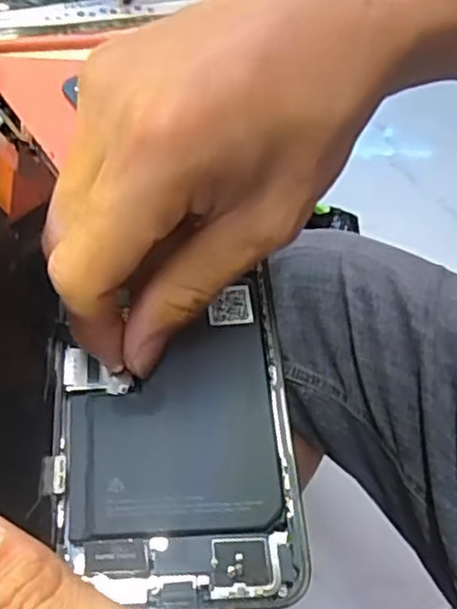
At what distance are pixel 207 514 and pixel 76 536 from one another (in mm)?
41

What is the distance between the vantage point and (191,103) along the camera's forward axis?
165 mm

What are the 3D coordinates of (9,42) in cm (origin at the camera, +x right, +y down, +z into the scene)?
(-10.7, -12.6, 32.1)

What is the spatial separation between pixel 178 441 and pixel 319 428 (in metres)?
0.34

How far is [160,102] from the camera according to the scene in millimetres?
164

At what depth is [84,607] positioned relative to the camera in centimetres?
12.9

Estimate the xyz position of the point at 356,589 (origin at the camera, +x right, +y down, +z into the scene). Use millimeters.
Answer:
(169, 384, 881)

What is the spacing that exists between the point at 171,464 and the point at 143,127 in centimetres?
10.4

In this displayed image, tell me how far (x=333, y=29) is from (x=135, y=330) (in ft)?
0.33

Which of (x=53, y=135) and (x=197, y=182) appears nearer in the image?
(x=197, y=182)

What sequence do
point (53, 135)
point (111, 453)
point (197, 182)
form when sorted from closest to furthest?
point (197, 182) → point (111, 453) → point (53, 135)

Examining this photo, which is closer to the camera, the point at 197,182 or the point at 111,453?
the point at 197,182

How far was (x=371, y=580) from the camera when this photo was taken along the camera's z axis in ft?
2.91

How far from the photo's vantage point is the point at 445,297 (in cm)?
49.2

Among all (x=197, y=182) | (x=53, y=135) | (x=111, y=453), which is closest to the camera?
(x=197, y=182)

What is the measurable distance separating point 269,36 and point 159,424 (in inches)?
4.65

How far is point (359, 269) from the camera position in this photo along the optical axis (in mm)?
509

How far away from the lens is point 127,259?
0.18m

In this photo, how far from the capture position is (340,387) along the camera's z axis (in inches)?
19.99

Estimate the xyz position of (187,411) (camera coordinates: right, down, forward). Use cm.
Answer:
(-1.4, 3.6, 21.7)

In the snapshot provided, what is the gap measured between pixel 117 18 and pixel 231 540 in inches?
10.10

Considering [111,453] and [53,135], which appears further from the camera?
[53,135]

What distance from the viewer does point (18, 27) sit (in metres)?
0.32
